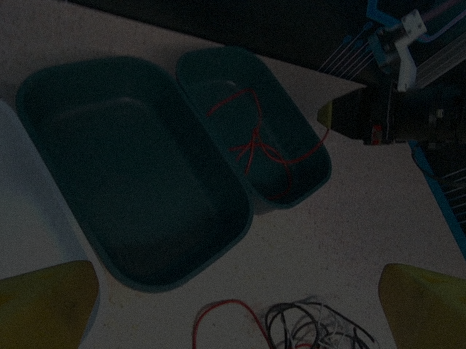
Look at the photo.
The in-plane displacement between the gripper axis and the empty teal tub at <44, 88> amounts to 19 cm to the left and 2 cm up.
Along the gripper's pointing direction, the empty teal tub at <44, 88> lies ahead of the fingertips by 21 cm.
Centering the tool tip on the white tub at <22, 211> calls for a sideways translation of 20 cm to the left.
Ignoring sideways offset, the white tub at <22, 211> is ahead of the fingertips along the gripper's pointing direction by 15 cm.
